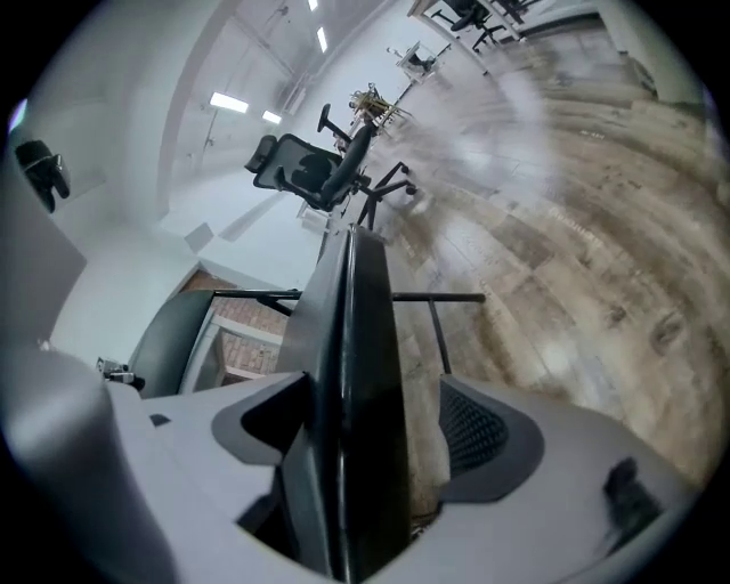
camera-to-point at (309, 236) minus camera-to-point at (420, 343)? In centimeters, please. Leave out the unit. 279.7
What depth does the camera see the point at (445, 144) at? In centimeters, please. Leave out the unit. 86.2
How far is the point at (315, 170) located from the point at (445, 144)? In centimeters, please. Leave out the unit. 95.7
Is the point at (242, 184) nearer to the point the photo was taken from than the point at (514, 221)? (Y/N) N
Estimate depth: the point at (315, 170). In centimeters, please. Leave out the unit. 116.3
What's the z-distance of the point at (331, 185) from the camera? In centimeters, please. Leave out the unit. 86.5
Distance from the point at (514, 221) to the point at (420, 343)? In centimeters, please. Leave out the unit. 48.4
